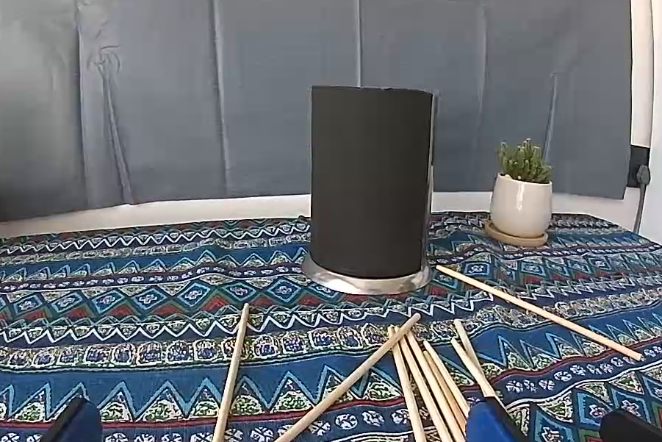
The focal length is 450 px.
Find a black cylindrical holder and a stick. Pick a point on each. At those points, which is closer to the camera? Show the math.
Black cylindrical holder: pixel (370, 135), depth ≈ 32.3 cm
Stick: pixel (309, 418), depth ≈ 21.9 cm
Depths: 21.9 < 32.3
Closer to the camera: stick
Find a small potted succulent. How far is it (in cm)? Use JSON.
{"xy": [522, 198], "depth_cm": 46.6}
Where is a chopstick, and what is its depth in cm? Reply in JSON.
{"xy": [231, 374], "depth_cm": 25.3}
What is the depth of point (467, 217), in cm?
56.5
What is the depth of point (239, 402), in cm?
23.6
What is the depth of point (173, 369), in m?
0.27
